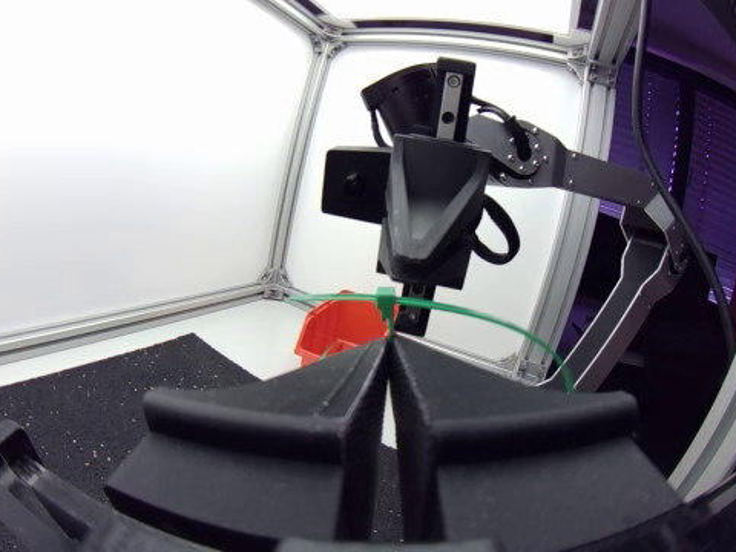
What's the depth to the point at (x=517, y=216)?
around 70.6 cm
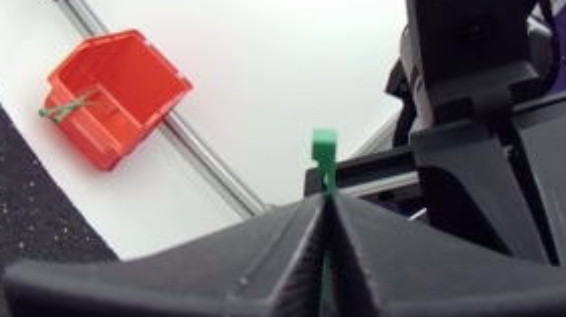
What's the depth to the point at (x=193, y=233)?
around 68.4 cm
